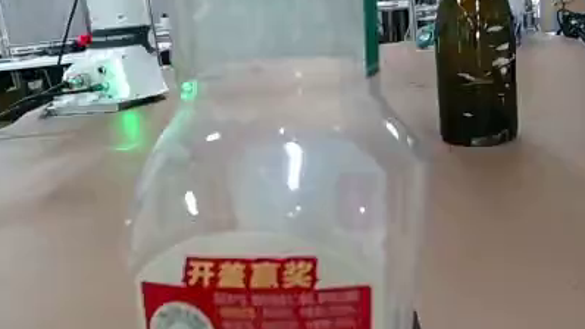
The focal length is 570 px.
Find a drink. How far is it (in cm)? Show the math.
Pixel: (475, 47)
Endpoints: (440, 3), (507, 1)
Size in the image = sqrt((507 - 440)^2 + (3 - 1)^2) = 67 px
Real size ≈ 7.1 cm
Distance = focal length * real size / size in the image = 570 * 7.1 / 67 = 60.4 cm
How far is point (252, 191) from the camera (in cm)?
9.9
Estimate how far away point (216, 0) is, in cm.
10.1
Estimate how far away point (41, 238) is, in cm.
47.8
